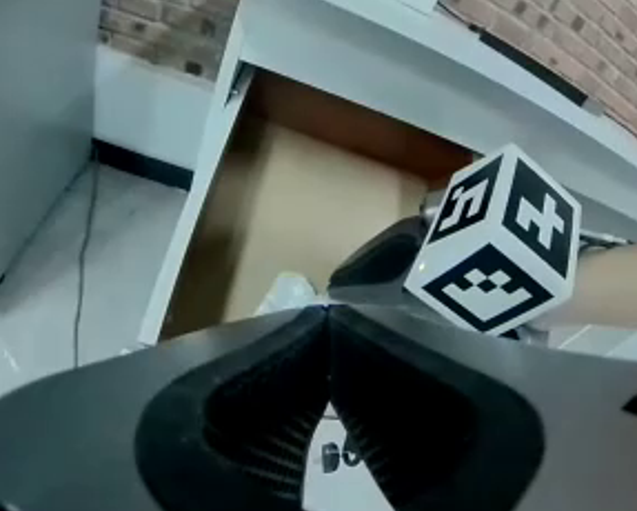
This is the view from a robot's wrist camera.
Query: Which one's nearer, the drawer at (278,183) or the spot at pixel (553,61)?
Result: The drawer at (278,183), it seems.
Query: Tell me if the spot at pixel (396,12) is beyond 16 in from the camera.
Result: no
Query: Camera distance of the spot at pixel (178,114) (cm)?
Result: That's 79 cm.
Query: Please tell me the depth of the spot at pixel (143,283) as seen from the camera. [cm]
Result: Somewhere near 75 cm.
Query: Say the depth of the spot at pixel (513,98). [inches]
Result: The depth is 10 in.
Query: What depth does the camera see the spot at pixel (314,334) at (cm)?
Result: Estimated at 11 cm.
